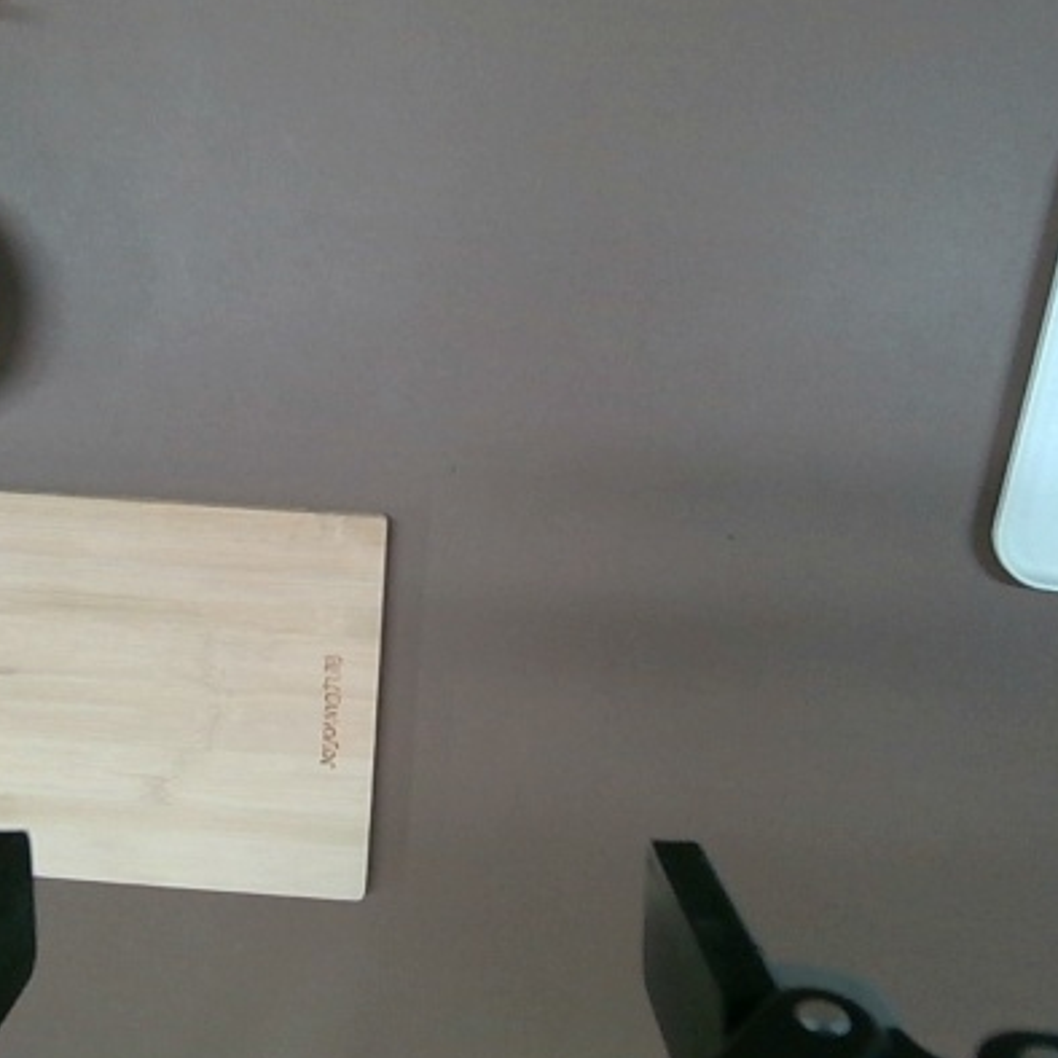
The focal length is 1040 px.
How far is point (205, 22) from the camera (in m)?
0.57
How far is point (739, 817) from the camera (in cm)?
63.2
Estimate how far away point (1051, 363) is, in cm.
58.5
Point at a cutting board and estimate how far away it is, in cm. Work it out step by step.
Pixel: (162, 667)
Edges: (82, 879), (107, 501)
Size in pixels = sqrt((107 - 82)^2 + (879 - 501)^2) = 379 px
True size ≈ 23.5 cm
Distance = focal length * true size / size in pixels = 1040 * 23.5 / 379 = 64.5 cm
